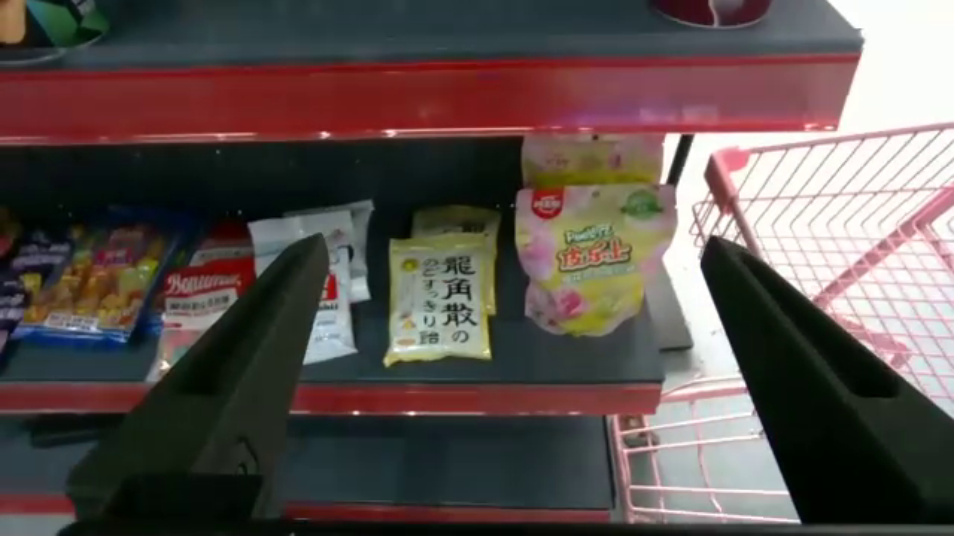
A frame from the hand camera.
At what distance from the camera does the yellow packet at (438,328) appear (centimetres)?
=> 61.8
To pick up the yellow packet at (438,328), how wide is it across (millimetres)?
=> 122
